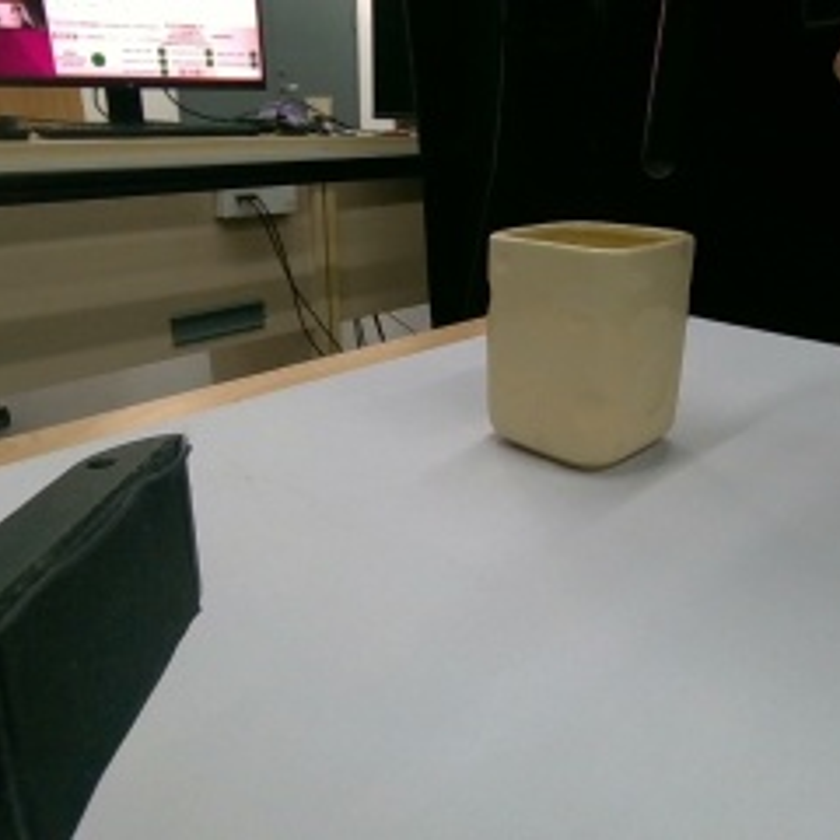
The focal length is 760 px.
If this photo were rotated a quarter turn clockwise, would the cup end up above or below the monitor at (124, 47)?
below
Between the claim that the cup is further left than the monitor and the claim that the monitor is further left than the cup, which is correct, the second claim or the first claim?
the second claim
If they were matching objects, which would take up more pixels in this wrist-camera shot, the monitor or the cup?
the cup
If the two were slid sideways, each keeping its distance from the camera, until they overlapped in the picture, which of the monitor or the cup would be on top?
the cup
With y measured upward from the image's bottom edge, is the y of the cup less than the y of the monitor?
yes
